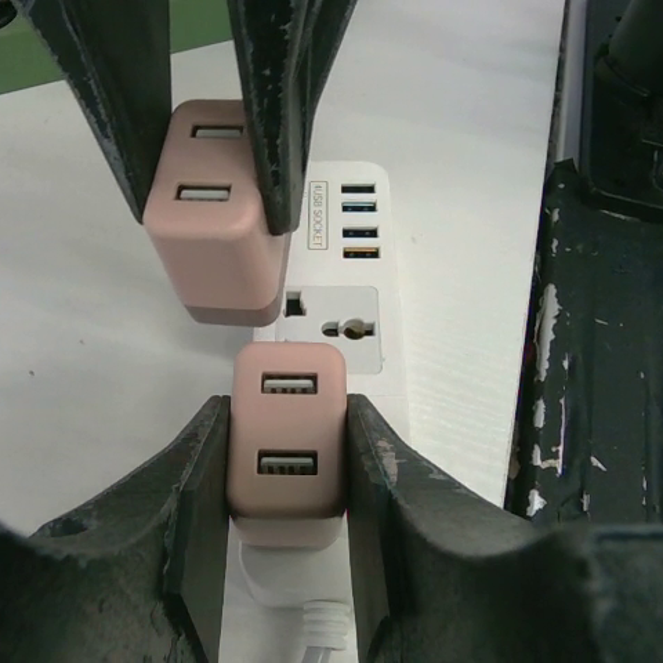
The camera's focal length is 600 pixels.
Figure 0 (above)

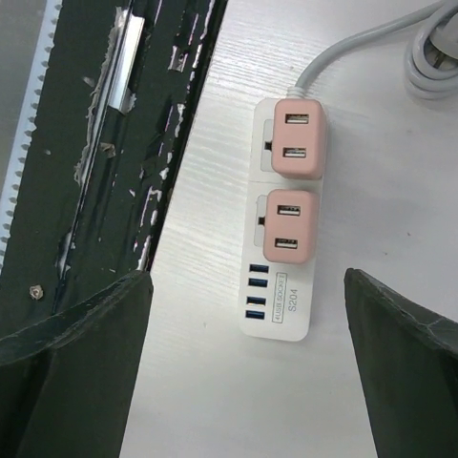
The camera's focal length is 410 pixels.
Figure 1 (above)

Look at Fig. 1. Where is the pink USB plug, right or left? right
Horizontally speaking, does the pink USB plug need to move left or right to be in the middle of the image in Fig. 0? right
